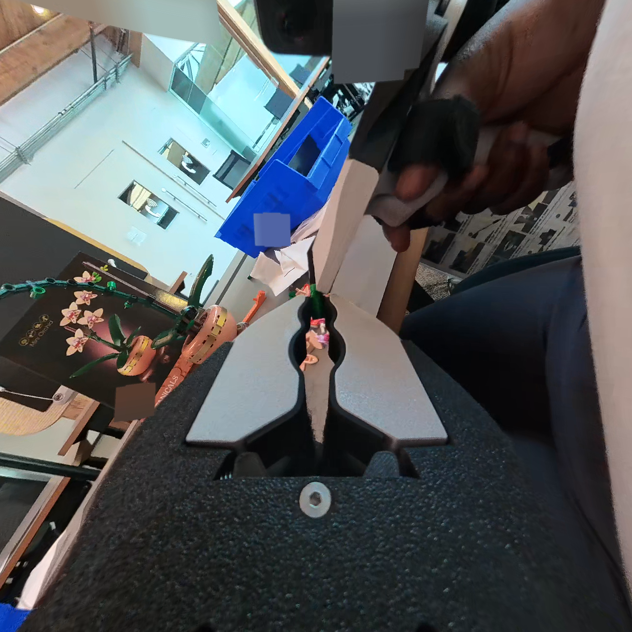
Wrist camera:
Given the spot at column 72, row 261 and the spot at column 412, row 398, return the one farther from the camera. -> The spot at column 72, row 261
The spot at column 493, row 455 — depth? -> 60 mm
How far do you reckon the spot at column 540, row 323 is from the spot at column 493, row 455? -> 226 mm
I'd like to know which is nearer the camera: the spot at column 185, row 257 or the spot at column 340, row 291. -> The spot at column 340, row 291
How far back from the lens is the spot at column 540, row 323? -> 226 mm
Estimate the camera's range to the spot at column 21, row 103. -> 3514 mm
